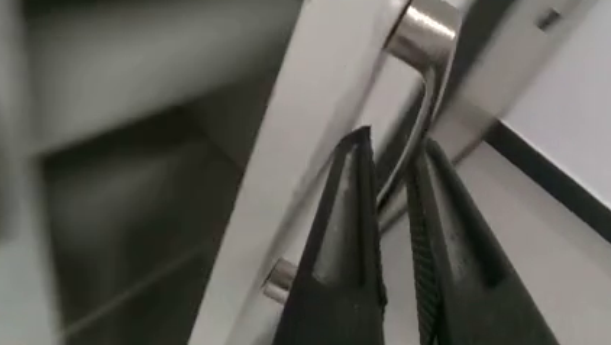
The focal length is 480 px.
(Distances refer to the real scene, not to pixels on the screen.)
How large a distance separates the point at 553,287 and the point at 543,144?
326 mm

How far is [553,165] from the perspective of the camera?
1.06 metres

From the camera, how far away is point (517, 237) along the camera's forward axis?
3.428ft

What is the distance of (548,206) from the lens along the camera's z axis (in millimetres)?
1114

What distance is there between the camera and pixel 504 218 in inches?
41.80

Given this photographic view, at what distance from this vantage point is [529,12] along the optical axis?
0.48 meters

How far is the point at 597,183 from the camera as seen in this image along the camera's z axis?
1.01 metres

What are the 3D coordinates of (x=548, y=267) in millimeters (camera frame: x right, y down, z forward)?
(547, 215, 1019)

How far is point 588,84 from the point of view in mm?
918

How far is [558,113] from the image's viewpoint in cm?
99.3

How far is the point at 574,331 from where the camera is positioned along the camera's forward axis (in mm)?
951

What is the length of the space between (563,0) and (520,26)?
12.4cm

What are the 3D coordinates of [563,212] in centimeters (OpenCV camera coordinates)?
(64.2, 10.0, 111.7)

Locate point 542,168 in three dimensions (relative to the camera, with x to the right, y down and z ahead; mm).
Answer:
(568, -8, 1084)
